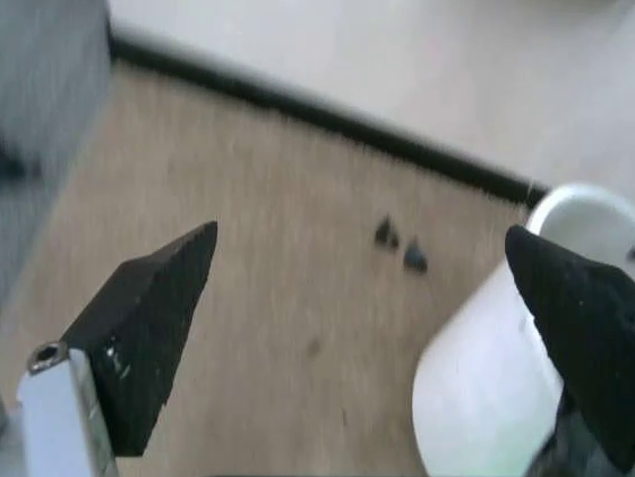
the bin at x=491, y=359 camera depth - 355 millimetres
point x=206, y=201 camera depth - 567 millimetres
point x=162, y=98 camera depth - 621 millimetres
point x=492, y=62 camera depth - 559 millimetres
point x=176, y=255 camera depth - 100 millimetres
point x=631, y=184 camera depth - 692 millimetres
